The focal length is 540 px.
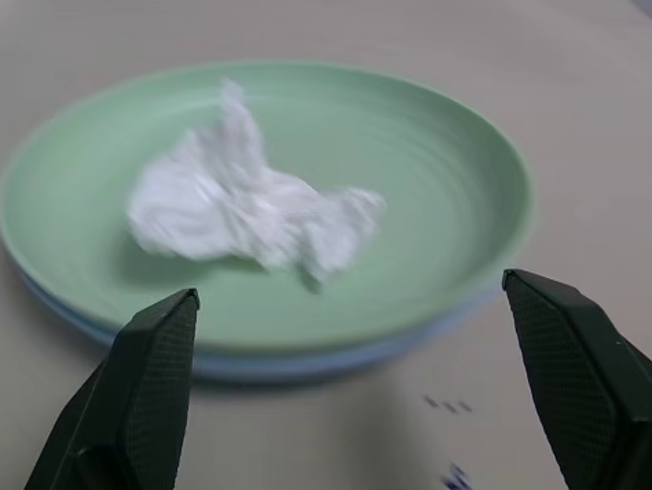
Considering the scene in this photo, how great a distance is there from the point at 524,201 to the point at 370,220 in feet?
0.184

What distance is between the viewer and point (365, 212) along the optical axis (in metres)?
0.207

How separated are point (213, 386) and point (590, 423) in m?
0.105

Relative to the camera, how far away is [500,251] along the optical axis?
0.182m

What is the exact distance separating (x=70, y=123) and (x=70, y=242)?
0.065 metres

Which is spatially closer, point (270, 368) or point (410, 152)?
point (270, 368)

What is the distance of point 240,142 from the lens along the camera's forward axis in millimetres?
203

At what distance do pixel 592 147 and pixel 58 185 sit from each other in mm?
264

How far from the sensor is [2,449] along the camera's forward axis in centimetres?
13.6

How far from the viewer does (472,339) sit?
0.184 meters

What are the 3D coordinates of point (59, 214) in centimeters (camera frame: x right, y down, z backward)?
(-10.2, -1.2, -20.4)

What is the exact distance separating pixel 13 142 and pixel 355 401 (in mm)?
198

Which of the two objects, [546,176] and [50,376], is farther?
[546,176]

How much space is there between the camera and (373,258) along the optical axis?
0.657 feet

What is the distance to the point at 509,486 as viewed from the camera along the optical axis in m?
0.144

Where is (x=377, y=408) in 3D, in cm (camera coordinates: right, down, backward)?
(1.5, 4.9, -15.9)

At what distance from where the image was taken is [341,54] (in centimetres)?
35.5

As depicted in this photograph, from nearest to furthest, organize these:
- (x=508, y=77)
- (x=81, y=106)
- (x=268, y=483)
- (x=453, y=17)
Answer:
(x=268, y=483) → (x=81, y=106) → (x=508, y=77) → (x=453, y=17)

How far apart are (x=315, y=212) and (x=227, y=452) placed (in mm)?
96

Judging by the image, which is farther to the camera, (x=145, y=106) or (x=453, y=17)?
(x=453, y=17)

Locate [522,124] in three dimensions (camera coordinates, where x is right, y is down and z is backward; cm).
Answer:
(10.9, -6.6, -30.6)

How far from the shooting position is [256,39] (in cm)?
36.0

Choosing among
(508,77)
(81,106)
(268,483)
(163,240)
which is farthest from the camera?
(508,77)
